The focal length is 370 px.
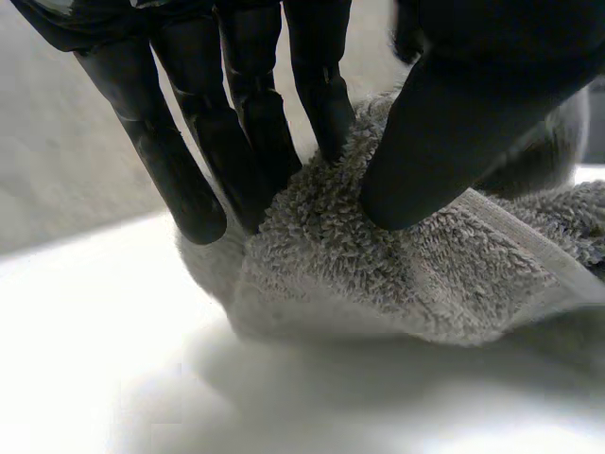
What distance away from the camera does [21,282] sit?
0.412 m

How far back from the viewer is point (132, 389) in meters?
0.207

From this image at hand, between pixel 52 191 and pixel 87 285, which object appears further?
pixel 52 191

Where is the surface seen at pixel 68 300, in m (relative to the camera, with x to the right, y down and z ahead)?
(-0.217, 0.065, 0.340)

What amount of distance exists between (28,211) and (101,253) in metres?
0.199

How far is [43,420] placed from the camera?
0.193 meters

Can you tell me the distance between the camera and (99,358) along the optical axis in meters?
0.241

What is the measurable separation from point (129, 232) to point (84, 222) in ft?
0.364

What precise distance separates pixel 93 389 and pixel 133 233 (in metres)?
0.378

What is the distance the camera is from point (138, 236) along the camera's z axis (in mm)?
522

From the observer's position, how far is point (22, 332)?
0.292 metres

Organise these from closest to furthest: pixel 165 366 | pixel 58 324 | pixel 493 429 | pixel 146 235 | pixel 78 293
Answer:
pixel 493 429
pixel 165 366
pixel 58 324
pixel 78 293
pixel 146 235

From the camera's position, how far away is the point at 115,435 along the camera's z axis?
0.579 ft

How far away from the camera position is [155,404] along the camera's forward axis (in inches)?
7.59

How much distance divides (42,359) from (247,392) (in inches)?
6.28

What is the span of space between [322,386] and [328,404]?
1.3 centimetres

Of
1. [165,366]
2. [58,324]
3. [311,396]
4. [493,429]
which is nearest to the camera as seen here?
[493,429]

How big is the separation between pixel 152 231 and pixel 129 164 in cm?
17.4

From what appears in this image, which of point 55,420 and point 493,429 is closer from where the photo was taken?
point 493,429

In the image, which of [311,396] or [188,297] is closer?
[311,396]

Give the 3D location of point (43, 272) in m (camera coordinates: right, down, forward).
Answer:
(-0.308, 0.050, 0.434)

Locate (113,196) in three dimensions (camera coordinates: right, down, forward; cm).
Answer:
(-32.7, -5.9, 63.8)

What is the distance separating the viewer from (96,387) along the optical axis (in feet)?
0.697
